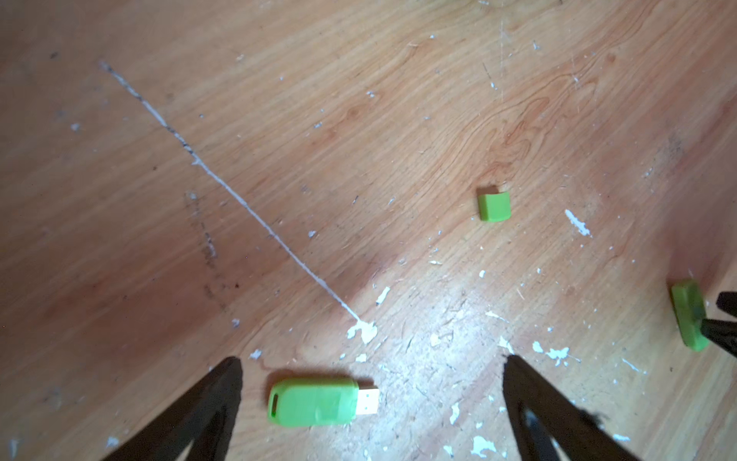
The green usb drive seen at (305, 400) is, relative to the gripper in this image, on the left.
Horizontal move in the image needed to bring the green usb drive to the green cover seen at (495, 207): right.
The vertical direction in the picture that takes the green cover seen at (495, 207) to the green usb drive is down.
